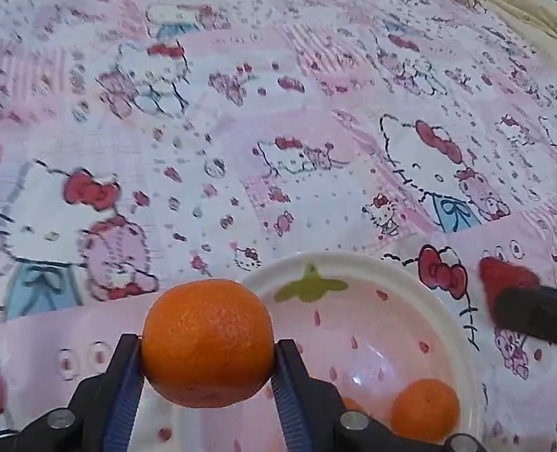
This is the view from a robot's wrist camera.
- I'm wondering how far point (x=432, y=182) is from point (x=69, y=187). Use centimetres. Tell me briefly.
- Straight-line distance, point (x=69, y=187) to point (x=432, y=182): 30.4 cm.
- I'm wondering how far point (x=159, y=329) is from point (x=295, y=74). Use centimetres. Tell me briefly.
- Straight-line distance, point (x=295, y=74) to point (x=159, y=329): 35.0 cm.
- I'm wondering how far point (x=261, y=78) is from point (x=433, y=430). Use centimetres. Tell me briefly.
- Straight-line distance, point (x=433, y=430) to point (x=261, y=78): 34.6 cm.
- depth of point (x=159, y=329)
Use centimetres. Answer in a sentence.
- Looking through the camera, point (x=159, y=329) is about 10.0 cm away.
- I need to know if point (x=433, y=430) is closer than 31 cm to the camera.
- Yes
